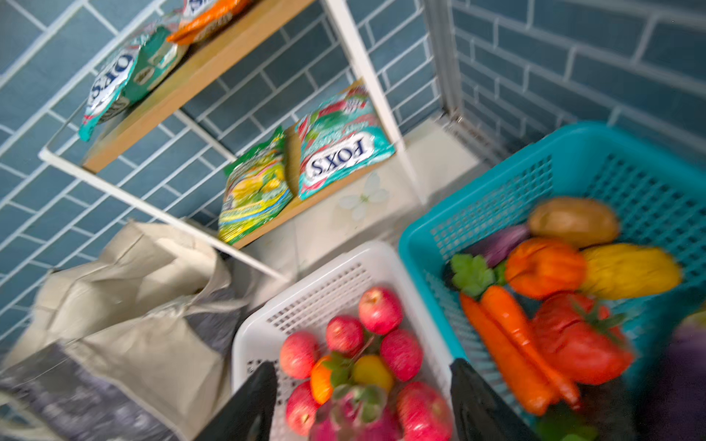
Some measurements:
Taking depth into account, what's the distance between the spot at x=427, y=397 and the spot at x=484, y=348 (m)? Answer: 0.090 meters
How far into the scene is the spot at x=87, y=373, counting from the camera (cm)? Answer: 30.9 centimeters
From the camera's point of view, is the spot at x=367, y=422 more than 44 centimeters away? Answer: no
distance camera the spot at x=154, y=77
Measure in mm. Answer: 247 millimeters
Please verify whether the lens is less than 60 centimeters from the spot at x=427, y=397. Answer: yes
